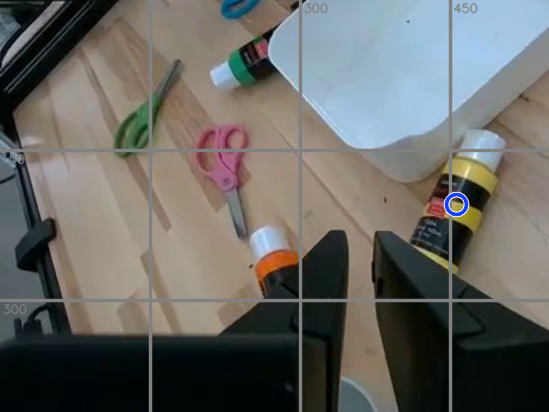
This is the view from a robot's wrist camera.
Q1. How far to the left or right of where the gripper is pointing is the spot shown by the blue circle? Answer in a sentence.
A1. The horizontal offset in the image from the tool tip to the spot shown by the blue circle is 2.8 inches right.

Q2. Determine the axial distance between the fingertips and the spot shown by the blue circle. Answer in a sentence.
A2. The forward distance from the fingertips along the tool axis to the spot shown by the blue circle is 5.7 inches.

